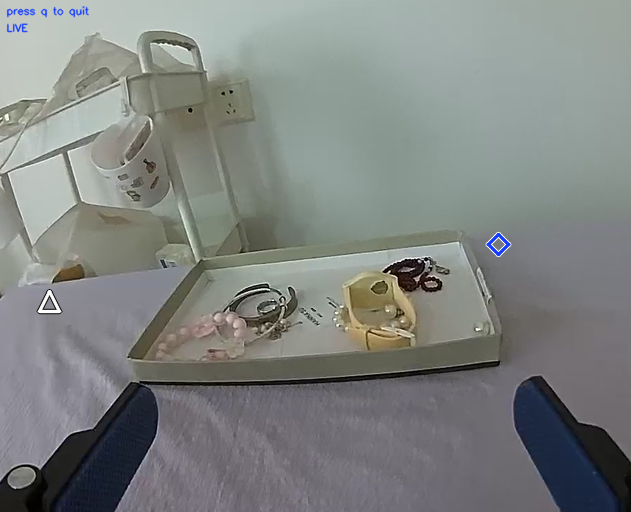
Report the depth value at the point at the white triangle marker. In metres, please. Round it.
0.54

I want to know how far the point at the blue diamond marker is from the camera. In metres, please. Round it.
0.44

